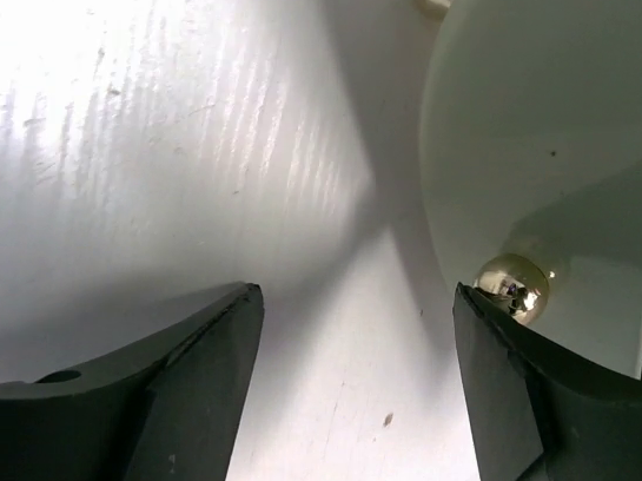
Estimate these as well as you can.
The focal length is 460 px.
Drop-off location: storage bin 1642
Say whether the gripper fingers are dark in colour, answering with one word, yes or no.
Yes
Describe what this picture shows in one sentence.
Two dark gripper fingers reach over a scuffed, pale surface, with a shiny gold-coloured round object by a smooth, pale curved object on the right.
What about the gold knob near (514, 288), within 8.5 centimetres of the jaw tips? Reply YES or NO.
YES.
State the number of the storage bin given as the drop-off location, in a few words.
Bin 1642
